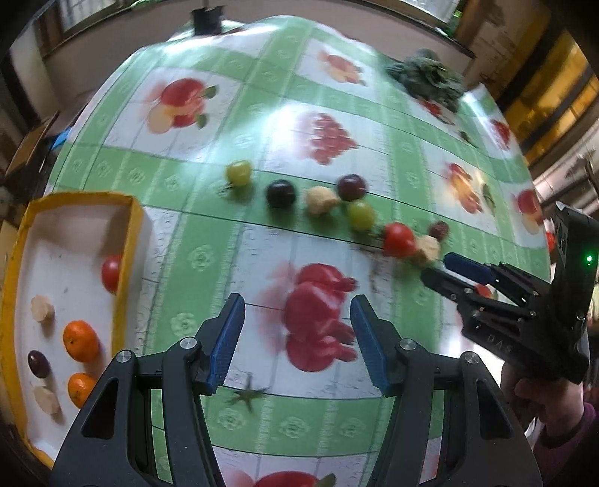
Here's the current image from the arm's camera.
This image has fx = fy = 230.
[INFO] estimated depth of the point at column 212, row 76: 9.0 inches
[INFO] distance camera to the point at column 337, row 276: 7.6 inches
[INFO] distance from the point at column 282, row 174 to the point at column 409, row 169: 6.3 inches
[INFO] direct distance the point at column 127, row 208–the point at column 128, row 103: 6.7 inches
[INFO] viewer distance to the point at column 128, row 103: 7.6 inches
[INFO] the point at column 344, row 348 range from camera: 6.7 inches
